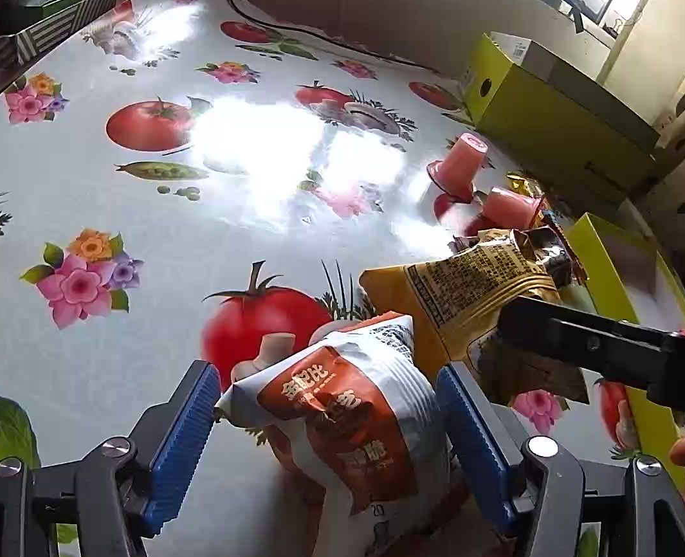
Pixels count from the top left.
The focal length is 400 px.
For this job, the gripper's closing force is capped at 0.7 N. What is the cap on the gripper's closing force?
0.7 N
How far is the yellow-green box at [552, 124] to the surface at [655, 339]?
They're about 40.3 cm apart.
Which sits closer to the camera, the surface at [130, 141] or the surface at [380, 340], in this frame?
Looks like the surface at [380, 340].
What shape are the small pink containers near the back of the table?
Tapered cup shape
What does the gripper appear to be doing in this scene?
Picking up a snack packet
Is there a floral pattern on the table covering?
Yes, the table covering has flowers printed on it.
